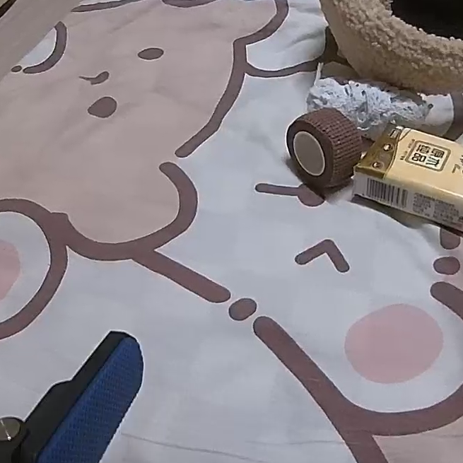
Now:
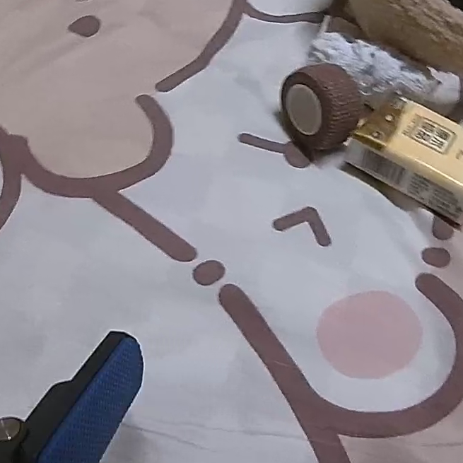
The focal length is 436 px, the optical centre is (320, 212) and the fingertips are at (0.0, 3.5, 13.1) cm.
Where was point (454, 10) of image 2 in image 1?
[429, 37]
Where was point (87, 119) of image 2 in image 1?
[118, 191]
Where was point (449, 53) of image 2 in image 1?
[432, 77]
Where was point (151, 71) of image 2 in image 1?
[169, 140]
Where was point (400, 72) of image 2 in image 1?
[391, 103]
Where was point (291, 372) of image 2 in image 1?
[325, 386]
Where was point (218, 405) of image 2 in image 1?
[265, 423]
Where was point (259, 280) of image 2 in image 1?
[288, 310]
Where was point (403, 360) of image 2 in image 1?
[427, 362]
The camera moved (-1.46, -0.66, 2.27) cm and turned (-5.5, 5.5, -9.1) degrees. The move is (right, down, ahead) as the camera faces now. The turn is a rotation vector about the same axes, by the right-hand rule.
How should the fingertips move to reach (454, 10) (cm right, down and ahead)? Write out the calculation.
Same point in image 1: (429, 37)
Lens distortion: too large to triangulate
Depth ≈ 22.4 cm
Right of the camera ≈ 7.8 cm
Down from the camera ≈ -11.7 cm
From the fingertips = (right, down, depth) − fingertips = (7.8, -11.7, 22.4) − (0.0, 3.5, 13.1) = (7.8, -15.2, 9.3) cm
Between the fingers? no
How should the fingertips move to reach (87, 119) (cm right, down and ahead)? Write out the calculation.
Same point in image 1: (118, 191)
Lens distortion: too large to triangulate
Depth ≈ 21.7 cm
Right of the camera ≈ -13.1 cm
Down from the camera ≈ -5.3 cm
From the fingertips = (right, down, depth) − fingertips = (-13.1, -5.3, 21.7) − (0.0, 3.5, 13.1) = (-13.1, -8.8, 8.6) cm
Between the fingers? no
